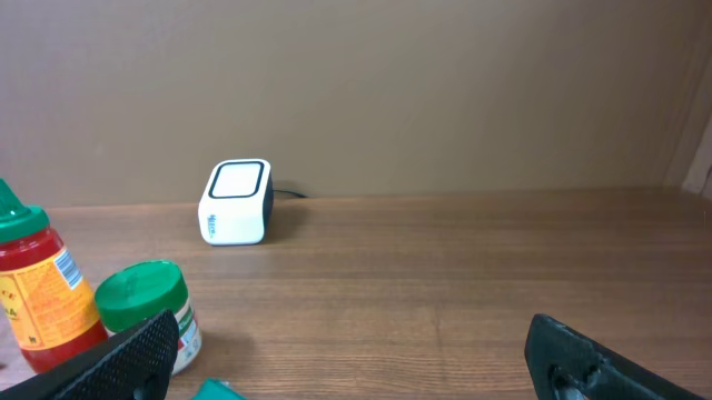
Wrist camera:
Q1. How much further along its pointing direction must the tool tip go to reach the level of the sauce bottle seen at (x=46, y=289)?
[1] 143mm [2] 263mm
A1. 1

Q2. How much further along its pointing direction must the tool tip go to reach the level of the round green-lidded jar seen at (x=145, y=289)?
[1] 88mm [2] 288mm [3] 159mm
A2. 3

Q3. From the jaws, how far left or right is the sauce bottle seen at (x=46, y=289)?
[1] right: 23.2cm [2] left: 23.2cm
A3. 2

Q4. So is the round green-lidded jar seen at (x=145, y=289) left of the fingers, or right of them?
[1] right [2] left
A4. 2

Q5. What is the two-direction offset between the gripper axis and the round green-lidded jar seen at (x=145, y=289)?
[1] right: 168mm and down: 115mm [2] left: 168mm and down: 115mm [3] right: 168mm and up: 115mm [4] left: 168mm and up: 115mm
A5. 2

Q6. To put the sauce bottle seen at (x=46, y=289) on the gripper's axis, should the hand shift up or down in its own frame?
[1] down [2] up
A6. 1

